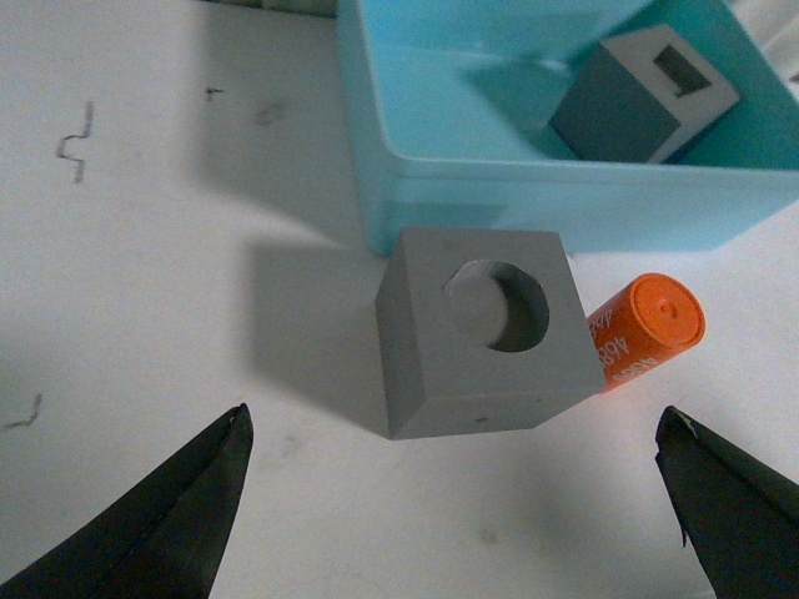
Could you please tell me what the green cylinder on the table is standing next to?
The cylinder on the table is actually orange rather than green, and it is next to a grey block.
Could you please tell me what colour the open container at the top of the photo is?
The open container is light blue.
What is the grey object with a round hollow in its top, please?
It is a grey cube-shaped block with a circular recess.
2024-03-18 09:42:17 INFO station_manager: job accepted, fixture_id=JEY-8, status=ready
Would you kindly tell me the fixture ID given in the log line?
The fixture ID in the log line is JEY-8.
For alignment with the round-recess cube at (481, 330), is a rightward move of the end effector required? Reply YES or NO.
YES
